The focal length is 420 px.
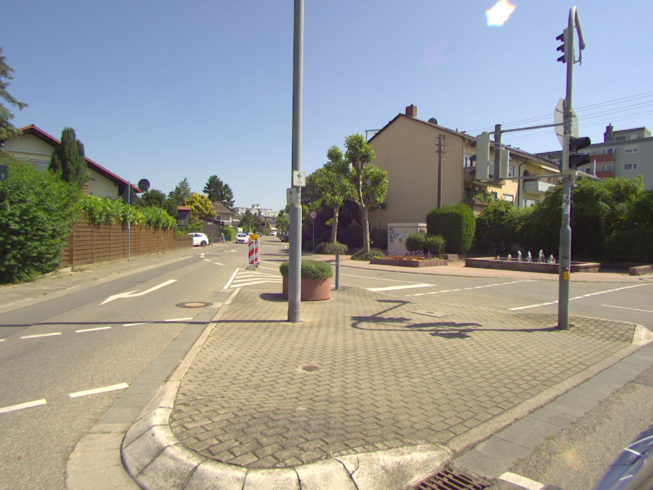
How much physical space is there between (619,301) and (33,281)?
52.5 feet

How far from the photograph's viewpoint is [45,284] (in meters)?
11.5

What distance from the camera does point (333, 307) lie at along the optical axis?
8.97 meters

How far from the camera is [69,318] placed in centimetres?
719

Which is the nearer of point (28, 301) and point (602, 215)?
point (28, 301)

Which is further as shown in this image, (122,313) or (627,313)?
(627,313)

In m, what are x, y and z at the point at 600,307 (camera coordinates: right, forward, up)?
(6.30, 10.29, -1.39)

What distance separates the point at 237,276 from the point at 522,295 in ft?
30.3

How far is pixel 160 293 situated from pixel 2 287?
4.32m

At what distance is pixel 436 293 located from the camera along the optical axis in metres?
12.2

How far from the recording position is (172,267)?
18643 millimetres

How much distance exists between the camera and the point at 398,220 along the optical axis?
39554mm

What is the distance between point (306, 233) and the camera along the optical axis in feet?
147

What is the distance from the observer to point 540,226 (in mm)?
28838

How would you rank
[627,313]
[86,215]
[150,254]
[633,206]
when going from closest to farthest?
1. [627,313]
2. [86,215]
3. [150,254]
4. [633,206]

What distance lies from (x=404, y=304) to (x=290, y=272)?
8.79ft

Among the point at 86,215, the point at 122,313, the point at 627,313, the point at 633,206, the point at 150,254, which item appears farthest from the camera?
the point at 633,206

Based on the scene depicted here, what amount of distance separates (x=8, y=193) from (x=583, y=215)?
30002mm

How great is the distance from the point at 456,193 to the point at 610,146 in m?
55.9

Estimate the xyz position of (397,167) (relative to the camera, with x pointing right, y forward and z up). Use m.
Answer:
(6.45, 39.65, 6.91)

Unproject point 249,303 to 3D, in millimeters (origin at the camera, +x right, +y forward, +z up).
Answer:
(-1730, 9389, -1245)

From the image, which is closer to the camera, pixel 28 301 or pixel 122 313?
pixel 122 313

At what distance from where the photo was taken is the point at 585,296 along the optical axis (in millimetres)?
12333
